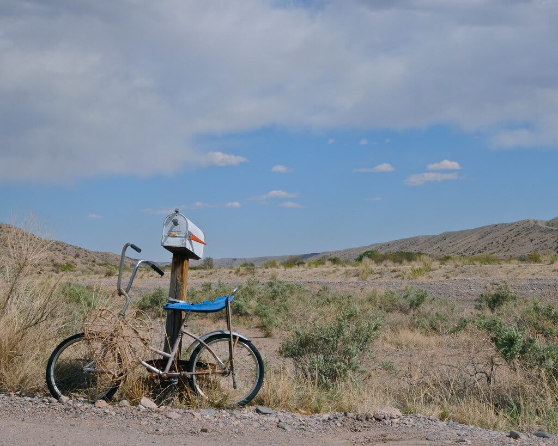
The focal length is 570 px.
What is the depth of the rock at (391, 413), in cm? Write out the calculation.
Opposite edges: (378, 410), (402, 415)
True size ≈ 25.9 cm
Apparent size = sqrt((402 - 378)^2 + (415 - 410)^2) = 25 px
Distance = focal length * true size / apparent size = 570 * 25.9 / 25 = 590.5 cm
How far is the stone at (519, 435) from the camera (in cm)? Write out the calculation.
Opposite edges: (508, 432), (527, 439)
True size ≈ 18.8 cm
Apparent size = sqrt((527 - 508)^2 + (439 - 432)^2) = 20 px
Distance = focal length * true size / apparent size = 570 * 18.8 / 20 = 535.8 cm
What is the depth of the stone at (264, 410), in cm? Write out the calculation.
Opposite edges: (255, 409), (274, 412)
True size ≈ 21.2 cm
Apparent size = sqrt((274 - 255)^2 + (412 - 409)^2) = 19 px
Distance = focal length * true size / apparent size = 570 * 21.2 / 19 = 636.0 cm
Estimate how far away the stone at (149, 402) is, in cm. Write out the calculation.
Opposite edges: (141, 398), (156, 409)
True size ≈ 19.8 cm
Apparent size = sqrt((156 - 141)^2 + (409 - 398)^2) = 19 px
Distance = focal length * true size / apparent size = 570 * 19.8 / 19 = 594.0 cm
